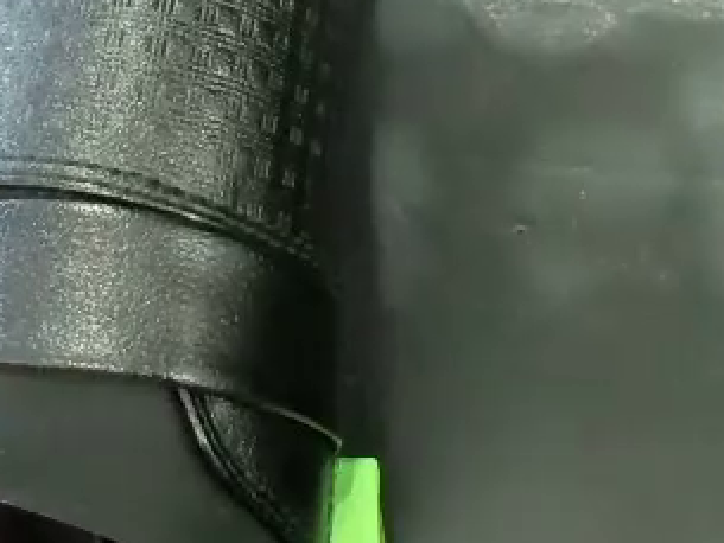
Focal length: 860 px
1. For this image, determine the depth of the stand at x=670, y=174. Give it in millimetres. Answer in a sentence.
The stand at x=670, y=174 has a depth from the camera of 174 millimetres.
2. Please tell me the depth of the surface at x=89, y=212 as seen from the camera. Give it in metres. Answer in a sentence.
The surface at x=89, y=212 appears at a camera distance of 0.099 metres.
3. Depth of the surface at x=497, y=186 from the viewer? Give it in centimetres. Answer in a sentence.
Along the camera's viewing axis, the surface at x=497, y=186 is 18.4 centimetres out.
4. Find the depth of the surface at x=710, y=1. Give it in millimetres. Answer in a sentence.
The surface at x=710, y=1 sits 161 millimetres from the camera.
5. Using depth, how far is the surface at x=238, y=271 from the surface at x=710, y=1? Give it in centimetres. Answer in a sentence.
The distance separating the surface at x=238, y=271 and the surface at x=710, y=1 is roughly 11.7 centimetres.
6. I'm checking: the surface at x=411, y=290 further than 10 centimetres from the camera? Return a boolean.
true
